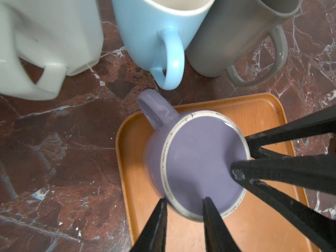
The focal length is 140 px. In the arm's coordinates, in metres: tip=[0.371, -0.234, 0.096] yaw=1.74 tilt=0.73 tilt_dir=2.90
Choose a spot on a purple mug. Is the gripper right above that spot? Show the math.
Purple mug: at (198, 161)
Where the gripper would land: (184, 207)
Gap right in the image ≈ 0.010 m
Gap up in the image ≈ 0.028 m
Image right, in the arm's axes = (cos(yaw), sin(yaw)) = (cos(1.74), sin(1.74)) = (-0.168, 0.986)
Image up, in the arm's axes = (-sin(yaw), cos(yaw)) = (-0.986, -0.168)
Move = gap right × image right + gap up × image up = 0.010 × (-0.168, 0.986) + 0.028 × (-0.986, -0.168) = (-0.029, 0.005) m
Goal = tip + move = (0.371, -0.234) + (-0.029, 0.005) = (0.342, -0.229) m
Length of the move = √((-0.029)² + 0.005²) = 0.029 m
Lined up (within 0.02 m)? 0.029 ≥ 0.02, so no
